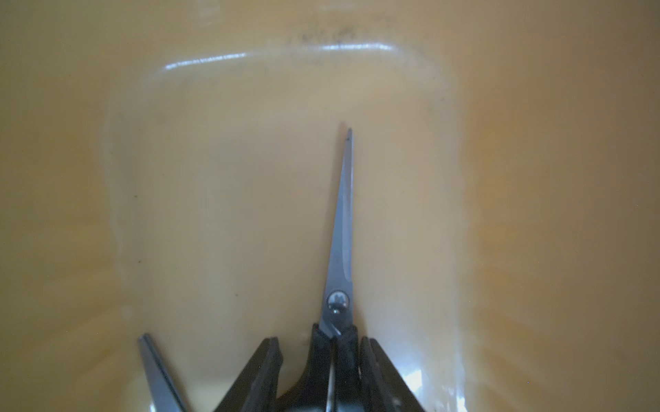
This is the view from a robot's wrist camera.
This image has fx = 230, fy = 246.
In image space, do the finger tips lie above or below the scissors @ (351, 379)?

above

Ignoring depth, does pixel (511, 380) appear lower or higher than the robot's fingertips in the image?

lower

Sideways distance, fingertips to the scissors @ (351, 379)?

right: 10 millimetres

